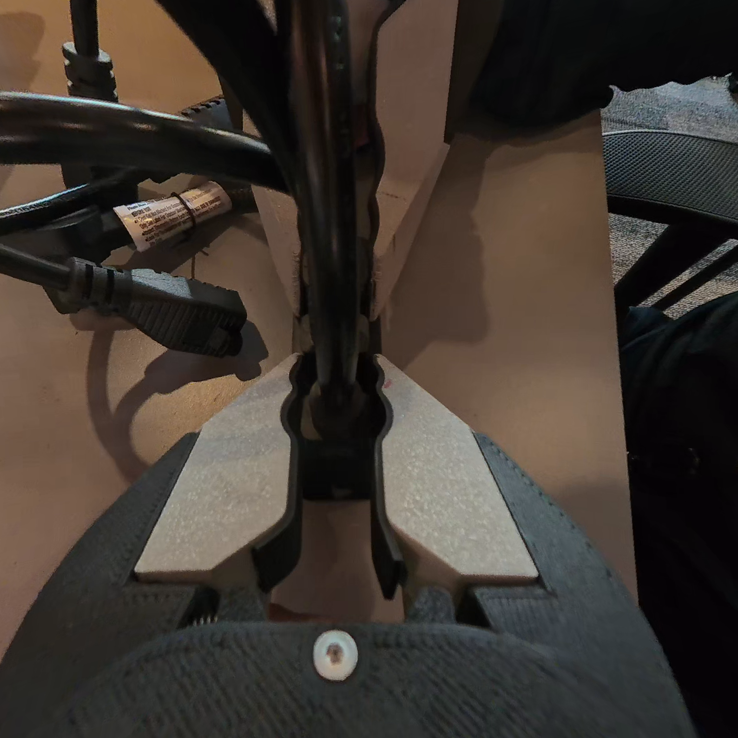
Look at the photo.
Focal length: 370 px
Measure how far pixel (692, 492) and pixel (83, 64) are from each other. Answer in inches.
I get 15.2 inches.
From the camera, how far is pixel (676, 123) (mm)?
Approximately 1521 millimeters.
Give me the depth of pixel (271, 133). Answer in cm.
I'd say 6.5 centimeters.
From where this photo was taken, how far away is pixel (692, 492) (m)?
About 0.249 meters.
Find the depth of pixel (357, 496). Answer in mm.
It's roughly 147 millimeters from the lens.
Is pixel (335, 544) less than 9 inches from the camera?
yes
